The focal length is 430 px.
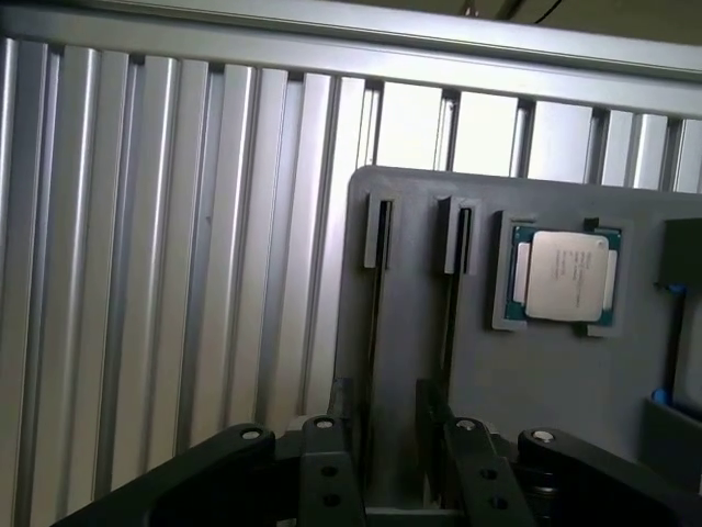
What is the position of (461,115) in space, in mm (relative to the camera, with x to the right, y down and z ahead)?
(57, -79, 222)

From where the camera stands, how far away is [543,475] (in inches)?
3.79

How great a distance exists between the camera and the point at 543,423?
0.221 metres

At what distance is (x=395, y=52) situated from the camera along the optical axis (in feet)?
0.749

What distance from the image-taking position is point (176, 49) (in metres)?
0.217

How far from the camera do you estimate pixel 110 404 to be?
0.224 m

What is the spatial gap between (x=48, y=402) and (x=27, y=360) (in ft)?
0.080

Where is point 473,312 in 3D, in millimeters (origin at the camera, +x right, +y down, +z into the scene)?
(62, 22, 217)

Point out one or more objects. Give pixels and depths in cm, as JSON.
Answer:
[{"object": "gray holder", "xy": [547, 383], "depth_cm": 22.0}]

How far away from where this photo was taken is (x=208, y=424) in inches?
8.82

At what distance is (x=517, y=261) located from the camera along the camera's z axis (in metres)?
0.205

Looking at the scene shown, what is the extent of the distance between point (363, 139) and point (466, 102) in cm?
5.7

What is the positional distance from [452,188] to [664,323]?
13.0cm

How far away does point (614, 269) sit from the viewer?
0.206 m

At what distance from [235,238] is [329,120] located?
0.078m
